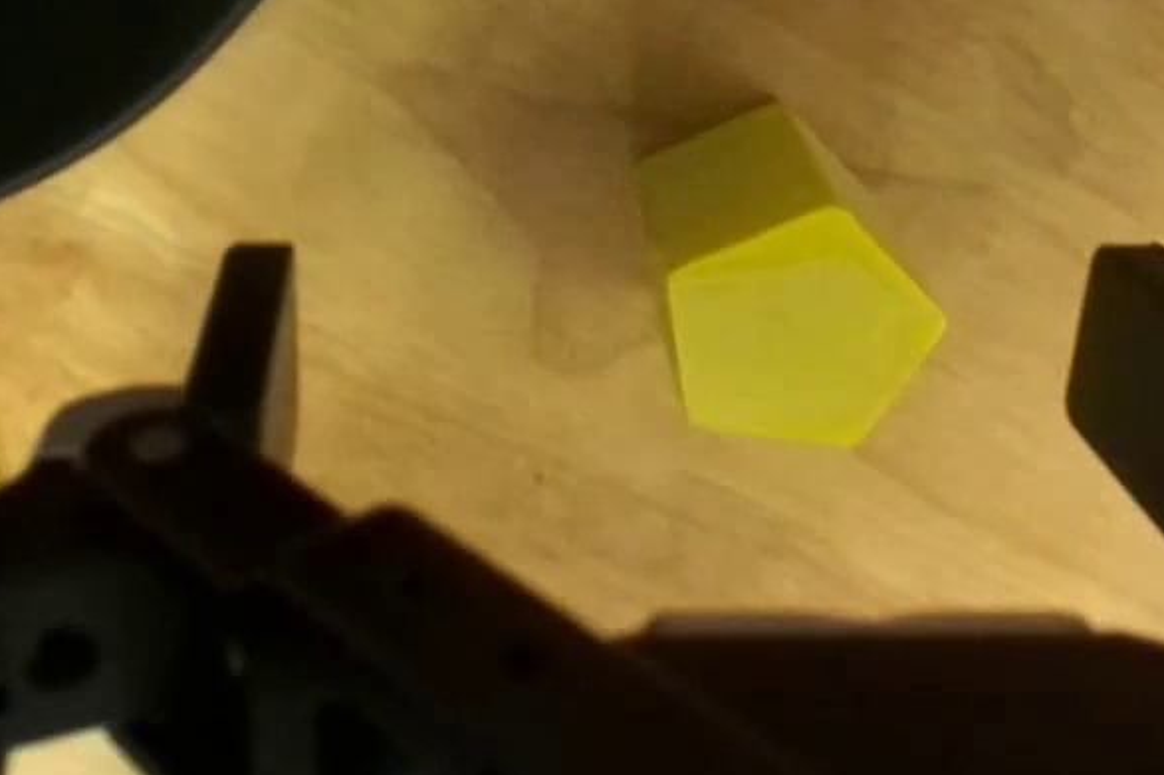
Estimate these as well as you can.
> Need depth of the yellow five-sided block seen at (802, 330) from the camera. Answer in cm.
Depth: 20.1 cm.
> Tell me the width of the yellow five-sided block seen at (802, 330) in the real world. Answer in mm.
Approximately 32 mm.
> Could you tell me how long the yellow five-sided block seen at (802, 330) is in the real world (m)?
That's around 0.052 m.
